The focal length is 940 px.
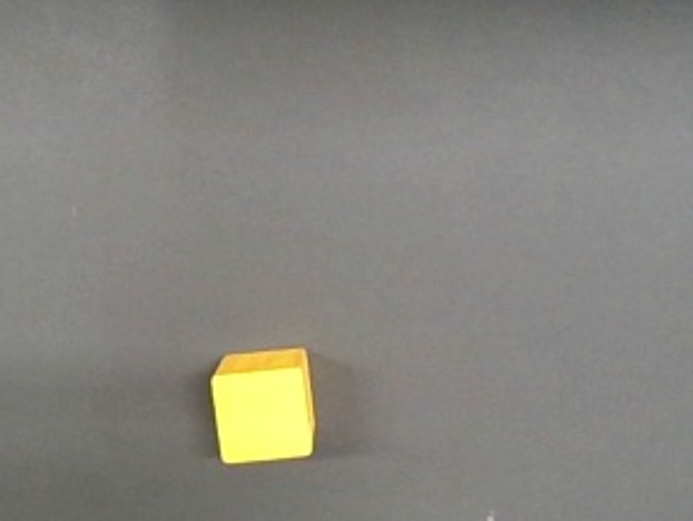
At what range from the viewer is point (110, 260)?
0.554 meters

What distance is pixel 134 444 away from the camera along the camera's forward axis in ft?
1.860

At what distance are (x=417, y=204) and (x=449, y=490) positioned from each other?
0.570 feet

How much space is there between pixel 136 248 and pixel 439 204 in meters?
0.181

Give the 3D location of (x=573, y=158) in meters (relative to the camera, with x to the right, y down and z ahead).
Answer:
(0.130, -0.059, 0.549)

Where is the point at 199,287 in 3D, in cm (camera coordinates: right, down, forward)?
(-8.8, 1.6, 55.6)

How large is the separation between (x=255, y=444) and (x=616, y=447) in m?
0.218

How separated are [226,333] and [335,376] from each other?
7.0 cm

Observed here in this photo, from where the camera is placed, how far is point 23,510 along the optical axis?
0.571 meters

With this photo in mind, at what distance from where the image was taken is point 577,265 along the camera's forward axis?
21.89 inches

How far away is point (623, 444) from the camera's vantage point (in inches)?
22.37

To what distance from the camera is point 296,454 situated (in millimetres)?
514

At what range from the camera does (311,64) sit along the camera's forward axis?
1.778 ft

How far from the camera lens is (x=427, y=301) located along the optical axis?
558 millimetres

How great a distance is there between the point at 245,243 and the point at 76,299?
10.8cm

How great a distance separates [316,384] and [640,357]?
192 mm

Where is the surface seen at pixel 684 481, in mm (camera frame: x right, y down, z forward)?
(201, 132, 571)

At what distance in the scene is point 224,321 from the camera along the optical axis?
558 mm
